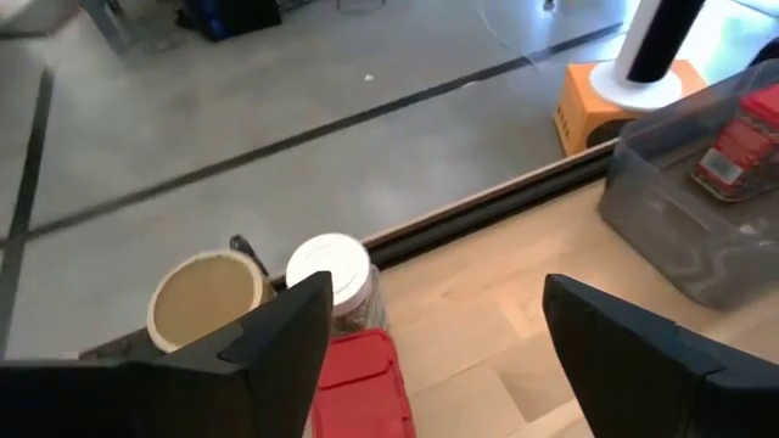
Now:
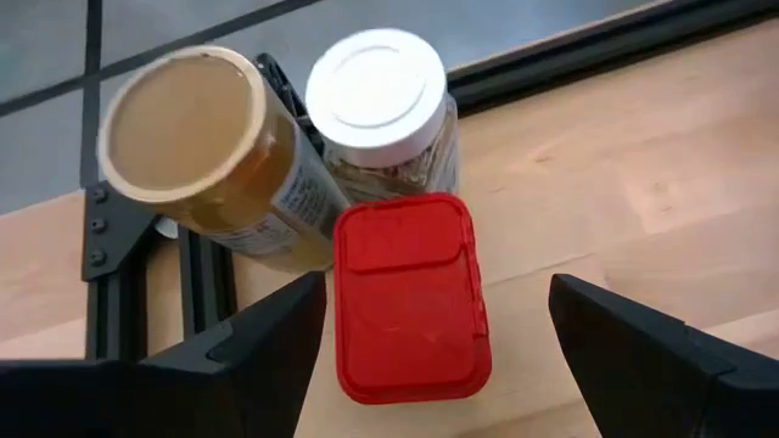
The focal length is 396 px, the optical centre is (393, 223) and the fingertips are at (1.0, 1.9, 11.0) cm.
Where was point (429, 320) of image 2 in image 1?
[371, 414]
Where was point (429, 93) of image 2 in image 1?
[360, 270]
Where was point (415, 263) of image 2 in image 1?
[360, 376]
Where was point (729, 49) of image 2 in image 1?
[550, 211]
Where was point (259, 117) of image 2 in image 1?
[259, 291]
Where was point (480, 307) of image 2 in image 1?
[405, 400]
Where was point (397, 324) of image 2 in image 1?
[352, 419]
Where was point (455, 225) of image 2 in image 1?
[383, 348]
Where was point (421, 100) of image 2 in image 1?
[356, 275]
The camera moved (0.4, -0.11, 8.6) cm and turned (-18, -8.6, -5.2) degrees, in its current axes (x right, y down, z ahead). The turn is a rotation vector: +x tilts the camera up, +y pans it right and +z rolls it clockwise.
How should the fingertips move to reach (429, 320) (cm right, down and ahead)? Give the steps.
Match in image 1: (371, 414)
Lens distortion: small
Without the rotation = (371, 414) rotated by (18, 8.6, 5.2) degrees = (420, 277)
Parallax in y = 277 - 320 = -43 px
Pixels from centre = 277 - 223 = 54 px
Depth = (focal length * move down - pixels from centre * move ahead) / parallax = (396 * (-0.11) - 54 * 8.6) / (-43) = (-43.56 - 464.4) / (-43) = -507.96 / (-43) = 11.8 cm
Right of the camera = (x - centre x) * depth / focal length = (429 - 393) * 11.8 / 396 = 1.1 cm
Down from the camera = (y - centre y) * depth / focal length = (320 - 223) * 11.8 / 396 = 2.9 cm
From the fingertips = (right, down, depth) - fingertips = (1.1, 2.9, 11.8) - (1.0, 1.9, 11.0) = (0.1, 1.0, 0.8) cm
Is that point where the fingertips would close? maybe
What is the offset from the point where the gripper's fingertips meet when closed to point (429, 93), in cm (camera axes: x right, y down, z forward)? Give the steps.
Match in image 1: (360, 270)
Lens distortion: small
Without the rotation = (360, 270) rotated by (18, 8.6, 5.2) degrees = (422, 144)
Parallax in y = 144 - 93 = 51 px
Pixels from centre = 144 - 223 = -79 px
Depth = (focal length * move down - pixels from centre * move ahead) / parallax = (396 * (-0.11) - (-79) * 8.6) / 51 = (-43.56 - (-679.4)) / 51 = 635.84 / 51 = 12.5 cm
Right of the camera = (x - centre x) * depth / focal length = (429 - 393) * 12.5 / 396 = 1.1 cm
Down from the camera = (y - centre y) * depth / focal length = (93 - 223) * 12.5 / 396 = -4.1 cm
From the fingertips = (right, down, depth) - fingertips = (1.1, -4.1, 12.5) - (1.0, 1.9, 11.0) = (0.1, -6.0, 1.5) cm
Is that point where the fingertips would close? no
